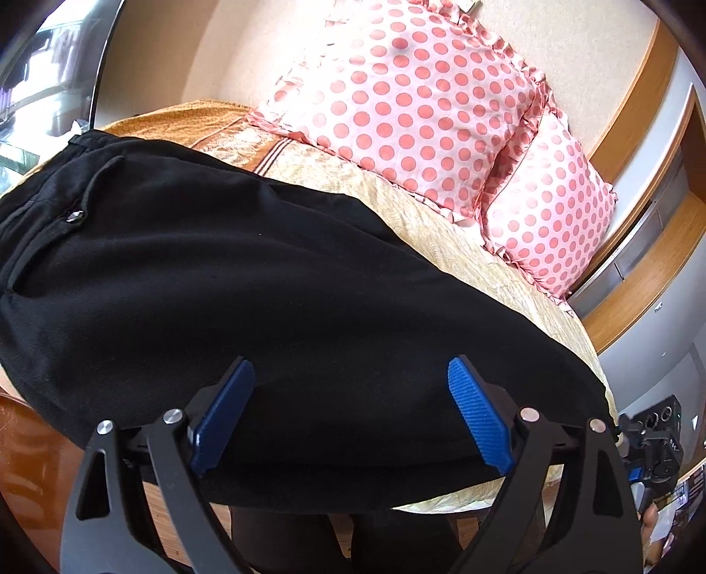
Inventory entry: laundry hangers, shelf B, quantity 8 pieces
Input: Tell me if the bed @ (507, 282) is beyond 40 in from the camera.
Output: no
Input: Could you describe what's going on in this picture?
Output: A black garment is spread out across a bed or couch with a pale gold cover, and pink polka-dot pillows lean against the wall behind it. Gripper fingers with blue pads reach in from the bottom of the view. Another dark device is partly visible at the right, with a hand near it.
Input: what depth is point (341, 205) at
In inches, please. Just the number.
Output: 10.3
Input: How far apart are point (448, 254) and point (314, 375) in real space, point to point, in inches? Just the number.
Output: 12.0
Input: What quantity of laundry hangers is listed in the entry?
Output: 8 pieces.
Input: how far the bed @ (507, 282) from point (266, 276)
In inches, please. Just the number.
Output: 17.5
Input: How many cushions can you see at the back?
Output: Two cushions.
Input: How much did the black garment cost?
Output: I can't tell that from the photo.
